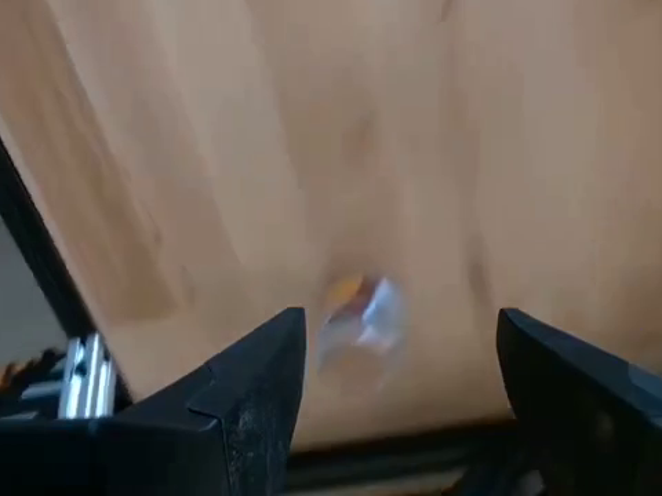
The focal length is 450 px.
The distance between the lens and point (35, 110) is 22.5 cm.
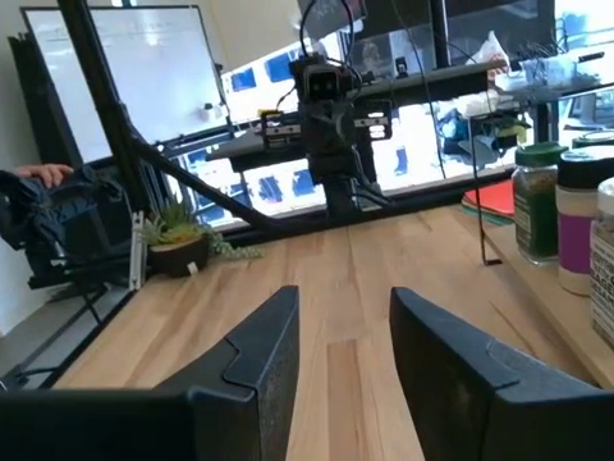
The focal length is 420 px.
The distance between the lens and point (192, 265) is 70.3 cm.
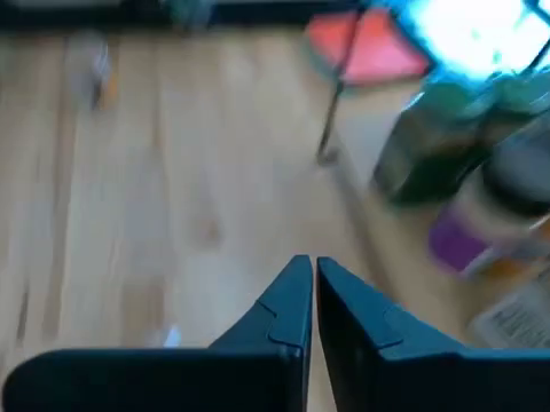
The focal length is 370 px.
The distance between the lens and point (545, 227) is 22.6 cm.
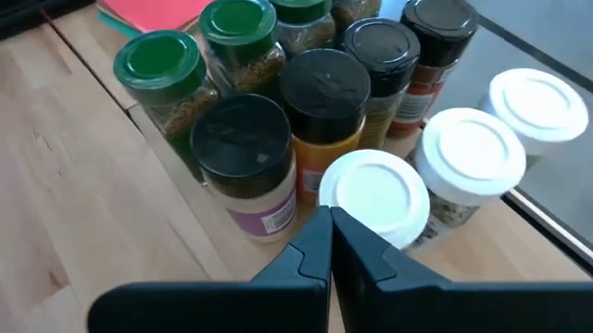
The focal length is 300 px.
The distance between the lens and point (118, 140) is 31.0 cm.
